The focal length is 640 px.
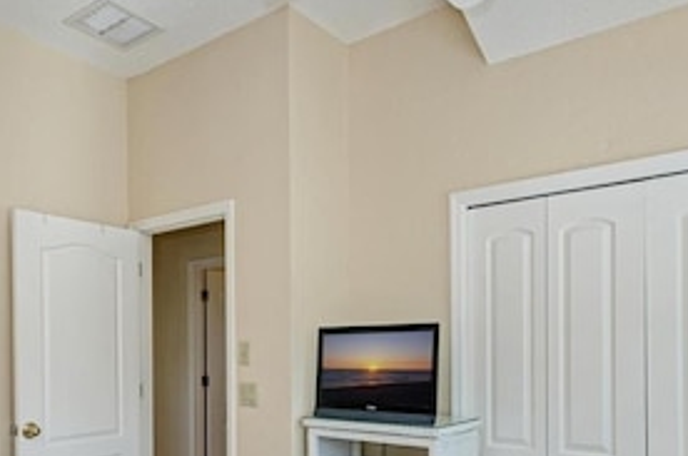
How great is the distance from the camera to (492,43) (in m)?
3.01

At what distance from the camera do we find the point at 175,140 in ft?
11.6

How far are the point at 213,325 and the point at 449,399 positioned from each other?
281 cm

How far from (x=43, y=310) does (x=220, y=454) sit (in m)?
2.51

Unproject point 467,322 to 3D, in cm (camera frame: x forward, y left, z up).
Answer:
(292, -54, -45)

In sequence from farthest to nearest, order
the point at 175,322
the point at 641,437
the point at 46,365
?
the point at 175,322 > the point at 46,365 > the point at 641,437

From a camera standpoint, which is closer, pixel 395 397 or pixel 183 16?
pixel 395 397

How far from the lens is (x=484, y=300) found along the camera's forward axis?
2.91 m

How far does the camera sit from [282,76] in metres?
3.17

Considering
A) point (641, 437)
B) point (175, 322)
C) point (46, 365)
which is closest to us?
point (641, 437)

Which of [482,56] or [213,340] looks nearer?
[482,56]

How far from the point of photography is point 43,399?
2927 millimetres

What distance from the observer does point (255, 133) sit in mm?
3216

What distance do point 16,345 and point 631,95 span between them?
2.87 metres

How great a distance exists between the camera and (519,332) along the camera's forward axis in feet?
9.17

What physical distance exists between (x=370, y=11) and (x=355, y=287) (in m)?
1.31

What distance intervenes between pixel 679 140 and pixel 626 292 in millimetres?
586

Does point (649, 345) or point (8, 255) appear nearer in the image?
point (649, 345)

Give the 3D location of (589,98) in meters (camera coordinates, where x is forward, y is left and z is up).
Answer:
(2.84, -0.97, 0.49)

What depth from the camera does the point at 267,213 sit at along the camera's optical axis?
10.2 feet

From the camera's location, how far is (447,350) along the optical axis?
9.73 ft

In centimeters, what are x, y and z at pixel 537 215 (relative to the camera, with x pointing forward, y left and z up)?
(285, -80, 2)

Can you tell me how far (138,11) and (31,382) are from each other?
183cm
